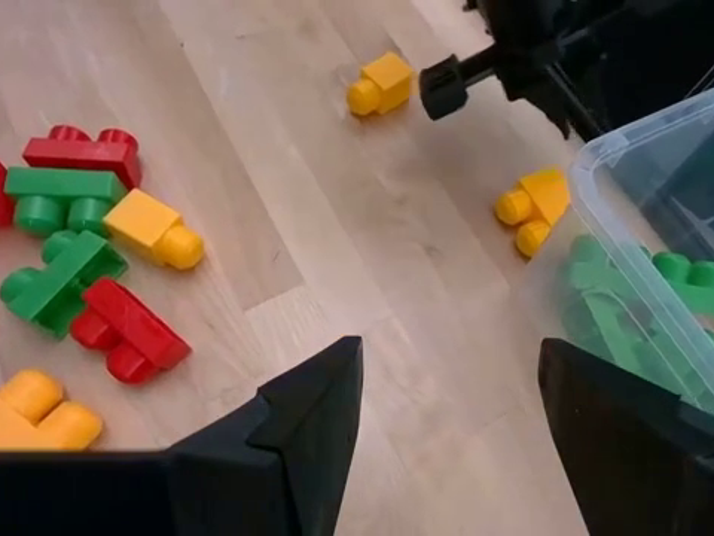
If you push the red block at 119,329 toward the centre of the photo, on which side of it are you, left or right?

left

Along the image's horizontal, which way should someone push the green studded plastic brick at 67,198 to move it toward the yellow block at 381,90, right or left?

right

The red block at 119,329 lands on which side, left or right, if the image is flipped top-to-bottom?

left

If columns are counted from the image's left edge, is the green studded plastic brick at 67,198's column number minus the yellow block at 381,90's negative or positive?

negative

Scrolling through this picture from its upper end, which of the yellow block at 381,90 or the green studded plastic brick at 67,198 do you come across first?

the yellow block

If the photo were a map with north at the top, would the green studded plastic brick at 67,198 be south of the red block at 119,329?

no

